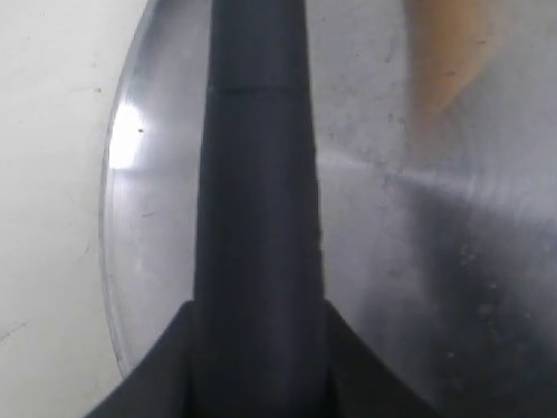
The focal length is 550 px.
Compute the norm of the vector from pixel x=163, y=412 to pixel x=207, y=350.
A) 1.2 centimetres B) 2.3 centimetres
A)
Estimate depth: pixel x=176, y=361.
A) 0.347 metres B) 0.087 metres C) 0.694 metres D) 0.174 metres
B)
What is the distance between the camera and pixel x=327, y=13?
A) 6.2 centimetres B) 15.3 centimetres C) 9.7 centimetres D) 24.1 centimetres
B)
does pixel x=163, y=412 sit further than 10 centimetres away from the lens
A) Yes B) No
B)
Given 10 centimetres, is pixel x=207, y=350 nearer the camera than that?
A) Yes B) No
A)
